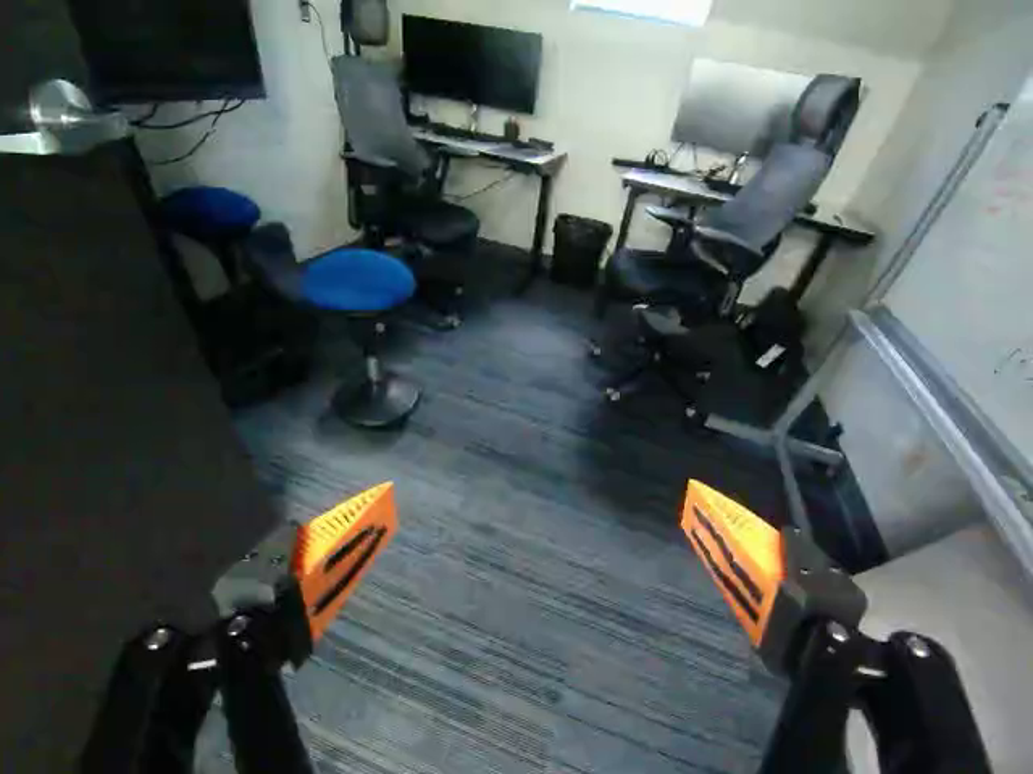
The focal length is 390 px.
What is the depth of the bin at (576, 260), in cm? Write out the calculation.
Actual span ≈ 41.2 cm
Edge pixels: (572, 285), (584, 219)
Span in the image = √((584 - 572)² + (285 - 219)²) = 67 px
Depth = focal length × actual span / span in the image = 390 × 41.2 / 67 = 239.8 cm
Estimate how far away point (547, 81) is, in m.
2.191
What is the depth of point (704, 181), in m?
2.074
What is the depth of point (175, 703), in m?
0.094
